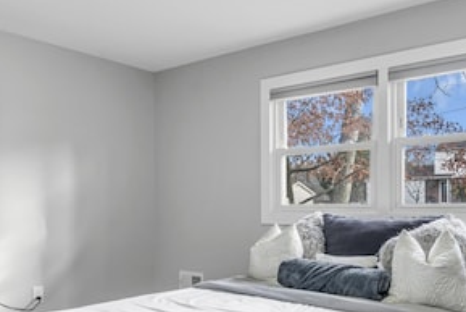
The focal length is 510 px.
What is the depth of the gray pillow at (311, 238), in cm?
326.8
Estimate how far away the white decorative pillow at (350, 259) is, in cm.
298.0
